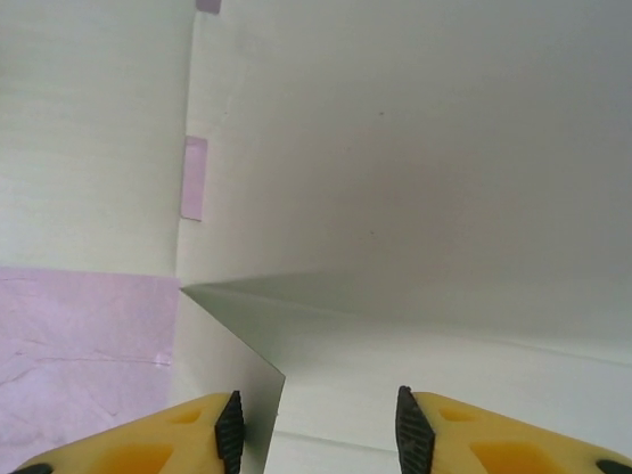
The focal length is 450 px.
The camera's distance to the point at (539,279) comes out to 5.0 inches.
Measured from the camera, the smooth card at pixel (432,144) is 4.9 inches away.
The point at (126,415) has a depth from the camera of 6.9 inches.
